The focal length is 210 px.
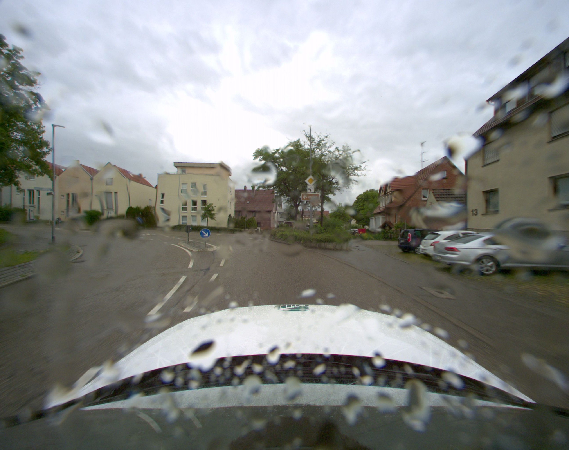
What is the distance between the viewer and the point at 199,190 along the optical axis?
1476 inches

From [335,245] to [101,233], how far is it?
25492 mm

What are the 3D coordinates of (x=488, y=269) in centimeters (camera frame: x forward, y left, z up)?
(718, -675, -154)

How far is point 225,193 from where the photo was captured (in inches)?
1492

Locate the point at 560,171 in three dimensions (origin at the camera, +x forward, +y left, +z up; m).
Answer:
(8.62, -11.02, 2.09)

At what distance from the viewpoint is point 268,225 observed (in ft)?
165

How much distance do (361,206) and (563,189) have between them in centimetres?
4505

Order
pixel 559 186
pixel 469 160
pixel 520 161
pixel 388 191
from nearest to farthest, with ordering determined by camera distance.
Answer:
pixel 559 186 < pixel 520 161 < pixel 469 160 < pixel 388 191

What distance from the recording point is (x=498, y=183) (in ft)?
38.4

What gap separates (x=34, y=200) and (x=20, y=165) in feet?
92.7

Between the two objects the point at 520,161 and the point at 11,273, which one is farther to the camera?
the point at 520,161

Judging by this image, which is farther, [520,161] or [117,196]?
[117,196]

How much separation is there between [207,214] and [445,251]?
3079 cm

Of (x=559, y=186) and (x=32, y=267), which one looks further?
(x=559, y=186)

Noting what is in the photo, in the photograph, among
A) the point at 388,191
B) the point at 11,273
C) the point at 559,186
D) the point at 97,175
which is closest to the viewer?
the point at 11,273

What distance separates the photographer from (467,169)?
46.5ft

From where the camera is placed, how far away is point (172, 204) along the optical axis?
37013 millimetres

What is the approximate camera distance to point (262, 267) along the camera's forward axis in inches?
300

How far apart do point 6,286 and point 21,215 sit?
44004 millimetres

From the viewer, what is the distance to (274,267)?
7.31 m

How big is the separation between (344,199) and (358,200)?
46.1m

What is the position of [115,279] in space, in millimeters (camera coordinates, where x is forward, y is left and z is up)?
(6223, 5067, -1599)

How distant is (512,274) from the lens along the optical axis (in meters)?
7.02
